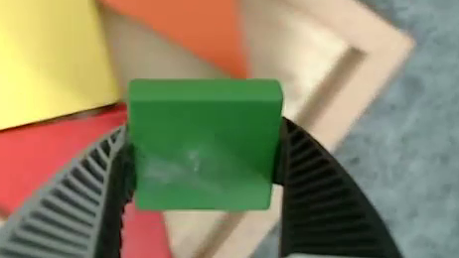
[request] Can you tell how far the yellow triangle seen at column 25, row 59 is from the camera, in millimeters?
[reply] 128 millimeters, roughly.
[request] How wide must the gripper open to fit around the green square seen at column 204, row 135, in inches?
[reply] Probably around 1.4 inches.
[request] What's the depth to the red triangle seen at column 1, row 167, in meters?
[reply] 0.138 meters or so.
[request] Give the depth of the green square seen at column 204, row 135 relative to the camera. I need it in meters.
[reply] 0.112 meters or so.
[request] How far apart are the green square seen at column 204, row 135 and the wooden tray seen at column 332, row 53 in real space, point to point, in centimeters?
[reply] They're about 4.5 centimeters apart.
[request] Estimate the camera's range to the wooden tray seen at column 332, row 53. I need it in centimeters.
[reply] The camera is 12.6 centimeters from the wooden tray seen at column 332, row 53.
